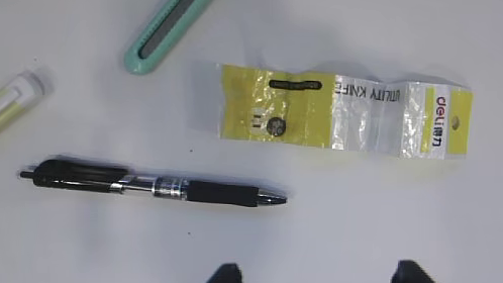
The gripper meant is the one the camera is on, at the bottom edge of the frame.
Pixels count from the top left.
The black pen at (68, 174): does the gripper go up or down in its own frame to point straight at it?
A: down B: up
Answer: A: down
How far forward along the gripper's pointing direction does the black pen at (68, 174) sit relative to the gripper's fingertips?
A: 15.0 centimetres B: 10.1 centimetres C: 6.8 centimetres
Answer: A: 15.0 centimetres
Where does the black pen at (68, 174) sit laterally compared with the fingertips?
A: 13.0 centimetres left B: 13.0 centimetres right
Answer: A: 13.0 centimetres left
